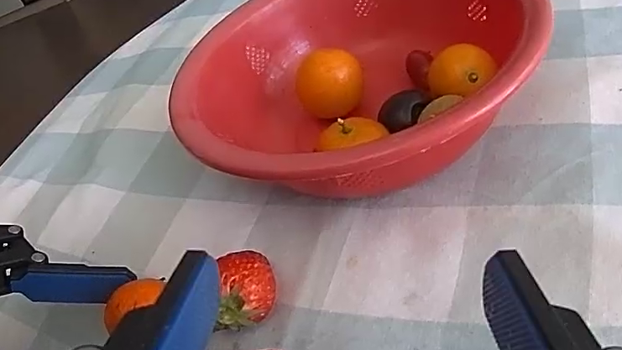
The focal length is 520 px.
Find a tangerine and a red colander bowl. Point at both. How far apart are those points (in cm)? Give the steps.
Tangerine: at (329, 80), depth ≈ 27.3 cm
Red colander bowl: at (380, 5), depth ≈ 32.7 cm
Difference in the image plane ≈ 6.3 cm
Depth difference = 32.7 − 27.3 = 5.4 cm
Total distance = √(difference in the image plane² + depth difference²) = √(6.3² + 5.4²) = 8.3 cm
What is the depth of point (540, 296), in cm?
9.6
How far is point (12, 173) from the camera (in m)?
0.38
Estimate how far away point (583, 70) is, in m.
0.26
